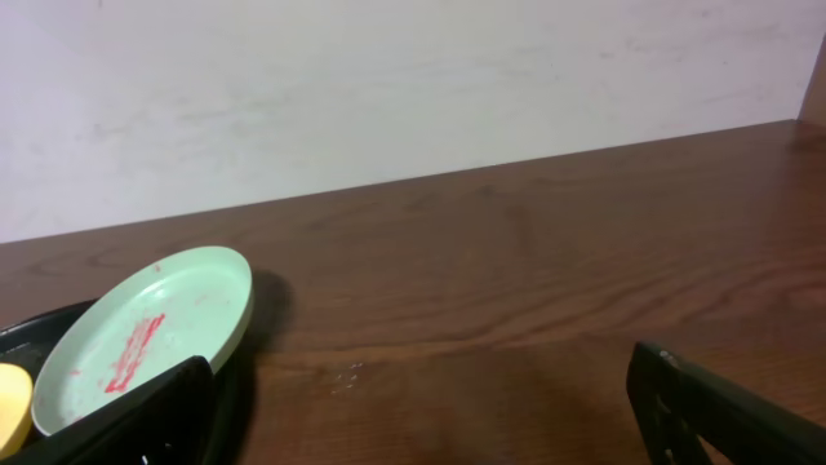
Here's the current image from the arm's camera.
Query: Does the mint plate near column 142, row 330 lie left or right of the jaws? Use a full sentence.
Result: From the hand's current position, the mint plate near column 142, row 330 is to the left.
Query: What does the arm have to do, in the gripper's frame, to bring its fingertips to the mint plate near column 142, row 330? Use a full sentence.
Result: Using the gripper's own axes, the move from the fingertips to the mint plate near column 142, row 330 is 24.0 centimeters left, 16.4 centimeters down and 22.8 centimeters forward.
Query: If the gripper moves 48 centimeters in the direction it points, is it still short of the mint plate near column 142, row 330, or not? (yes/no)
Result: No
